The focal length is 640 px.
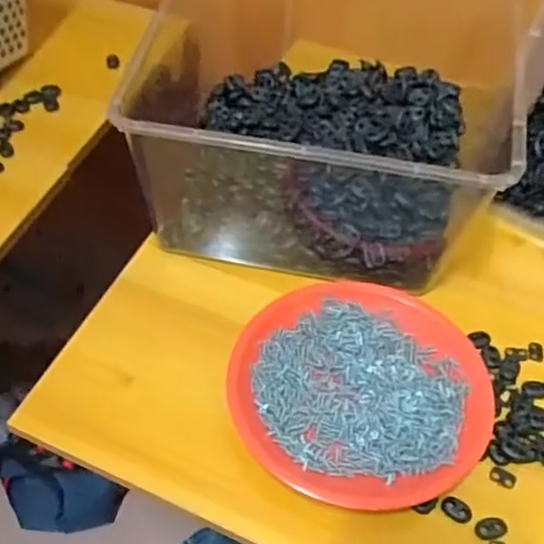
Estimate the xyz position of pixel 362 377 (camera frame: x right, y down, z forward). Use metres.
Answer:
(0.070, 0.085, 0.506)

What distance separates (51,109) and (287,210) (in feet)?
1.03

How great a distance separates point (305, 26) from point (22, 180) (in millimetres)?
376

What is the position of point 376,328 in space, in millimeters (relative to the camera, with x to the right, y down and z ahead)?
(83, 50, 534)

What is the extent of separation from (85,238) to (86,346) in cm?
49.1

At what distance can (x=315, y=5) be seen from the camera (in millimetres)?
803

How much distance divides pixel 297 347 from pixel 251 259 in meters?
0.10

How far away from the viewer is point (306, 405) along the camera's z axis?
1.602 ft

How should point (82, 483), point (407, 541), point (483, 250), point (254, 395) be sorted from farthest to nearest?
point (82, 483) > point (483, 250) > point (254, 395) > point (407, 541)

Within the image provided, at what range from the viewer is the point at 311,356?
1.698 ft

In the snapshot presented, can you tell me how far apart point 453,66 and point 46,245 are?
0.57m

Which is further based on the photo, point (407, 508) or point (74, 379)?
point (74, 379)

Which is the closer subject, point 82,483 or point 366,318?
point 366,318

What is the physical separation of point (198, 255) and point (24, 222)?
194 mm

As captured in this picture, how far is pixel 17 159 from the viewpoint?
0.67 meters

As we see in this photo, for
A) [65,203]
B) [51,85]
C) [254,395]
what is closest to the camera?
[254,395]

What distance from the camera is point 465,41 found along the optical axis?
74.7 centimetres

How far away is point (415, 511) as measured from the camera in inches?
17.49

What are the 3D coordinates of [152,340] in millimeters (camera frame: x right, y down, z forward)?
(-101, 59, 530)

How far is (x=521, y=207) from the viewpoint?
25.31 inches

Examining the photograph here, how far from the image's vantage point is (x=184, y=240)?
0.59m

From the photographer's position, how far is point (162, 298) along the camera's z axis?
1.815 feet

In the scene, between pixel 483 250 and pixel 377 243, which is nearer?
pixel 377 243
